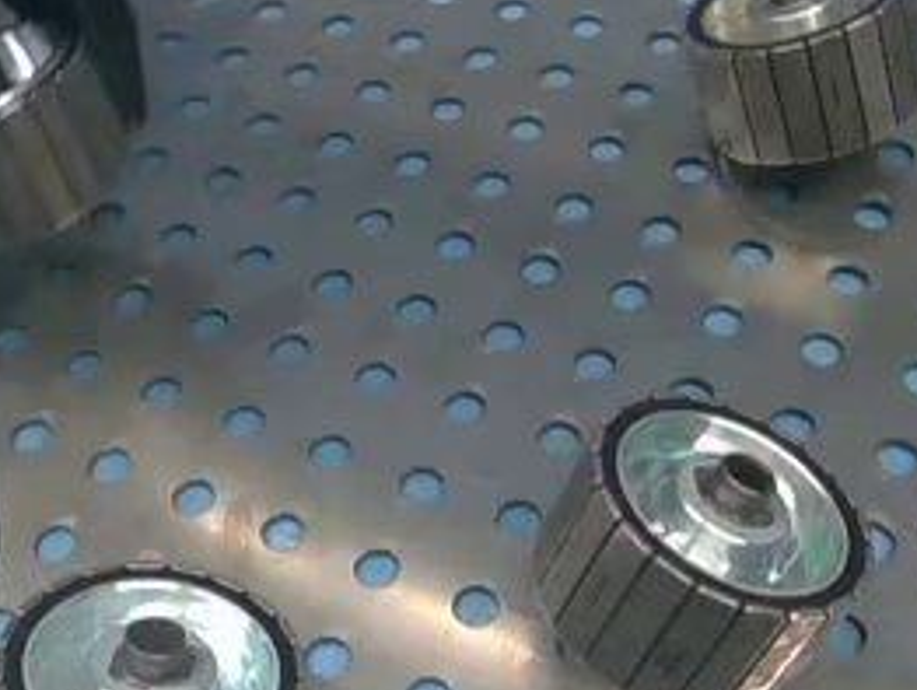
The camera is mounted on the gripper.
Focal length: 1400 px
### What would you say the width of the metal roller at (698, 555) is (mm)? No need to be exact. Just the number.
37

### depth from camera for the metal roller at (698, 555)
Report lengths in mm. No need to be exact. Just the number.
177

